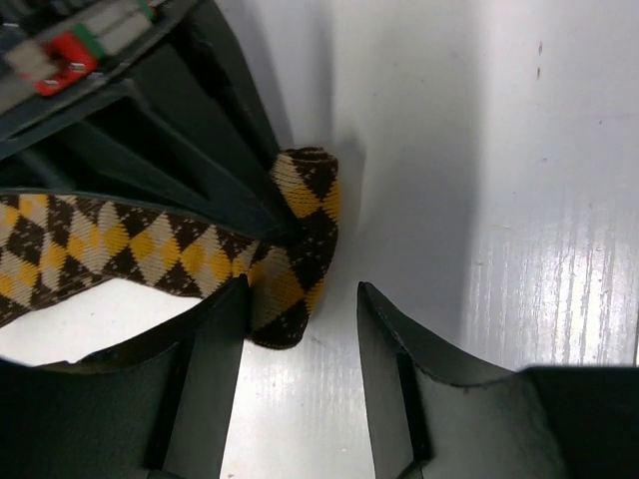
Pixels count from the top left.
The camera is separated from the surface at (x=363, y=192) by 15.7 centimetres.
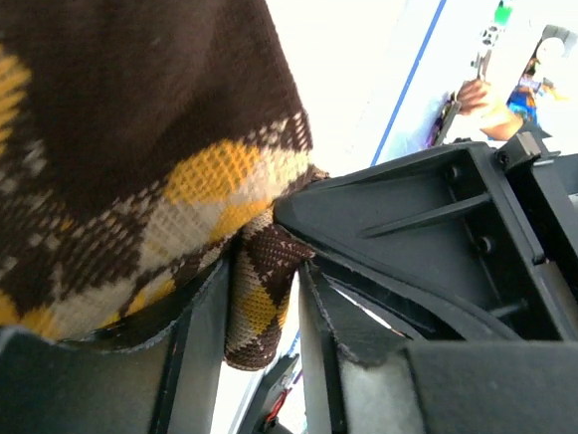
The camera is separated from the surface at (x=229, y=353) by 13.7 centimetres.
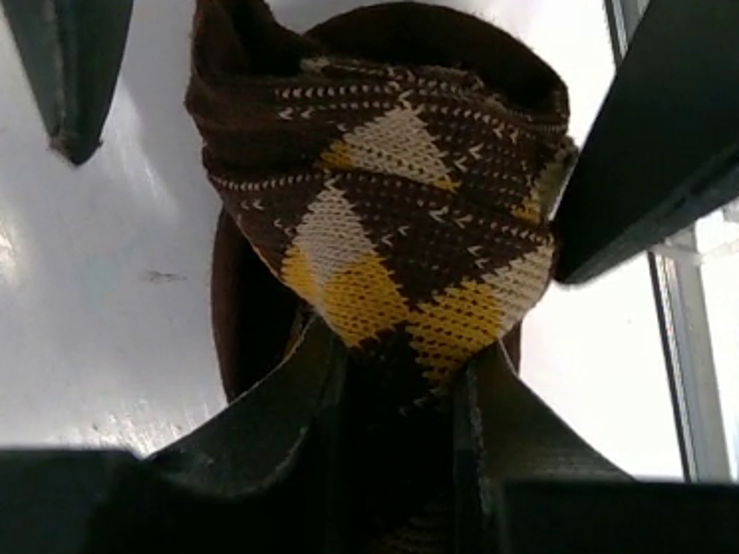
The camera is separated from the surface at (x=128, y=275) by 15.9 centimetres.
